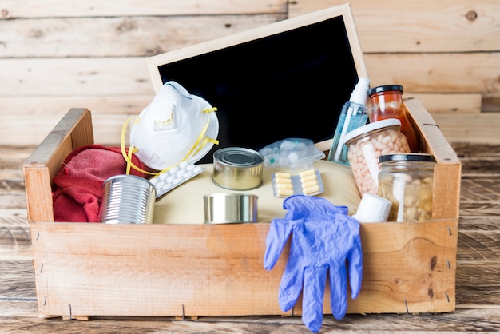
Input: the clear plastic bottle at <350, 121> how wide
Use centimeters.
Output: roughly 4.3 cm
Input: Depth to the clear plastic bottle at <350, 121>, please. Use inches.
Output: roughly 57.2 in
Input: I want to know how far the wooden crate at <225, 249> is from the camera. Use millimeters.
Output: roughly 1188 mm
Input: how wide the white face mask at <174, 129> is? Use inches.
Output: roughly 5.5 in
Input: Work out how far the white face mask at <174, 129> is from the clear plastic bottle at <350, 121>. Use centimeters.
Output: roughly 27.9 cm
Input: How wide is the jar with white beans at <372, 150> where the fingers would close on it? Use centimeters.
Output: roughly 9.4 cm
